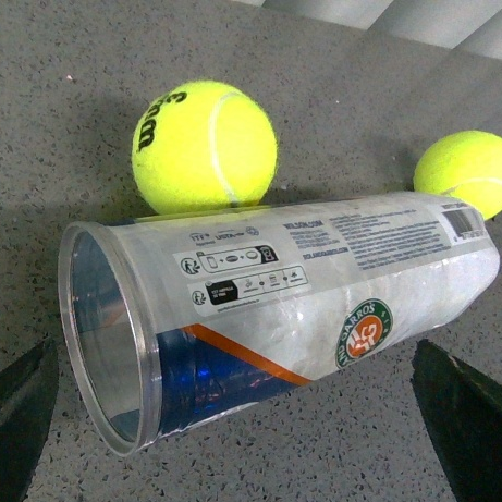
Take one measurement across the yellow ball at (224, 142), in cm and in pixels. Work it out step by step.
Physical span ≈ 6.5 cm
Opposite edges: (132, 153), (275, 137)
Span in pixels = √((275 − 132)² + (153 − 137)²) = 144 px
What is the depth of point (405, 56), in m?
0.457
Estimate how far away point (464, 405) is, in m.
0.086
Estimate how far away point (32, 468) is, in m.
0.090
